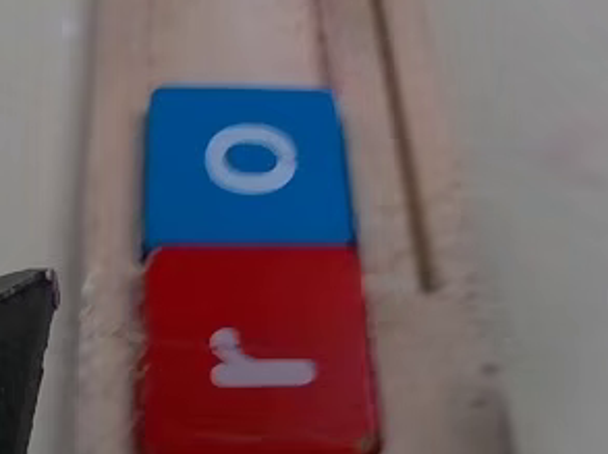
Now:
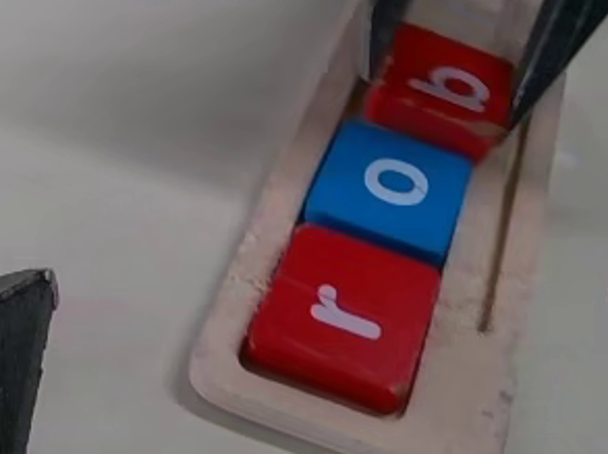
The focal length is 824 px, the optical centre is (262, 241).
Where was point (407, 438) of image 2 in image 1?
moved
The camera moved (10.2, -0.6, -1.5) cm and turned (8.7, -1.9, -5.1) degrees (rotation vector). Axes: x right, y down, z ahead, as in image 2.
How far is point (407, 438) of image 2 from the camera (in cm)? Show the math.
In image 1: it moved, so can't triangulate
Estimated depth ≈ 14.9 cm
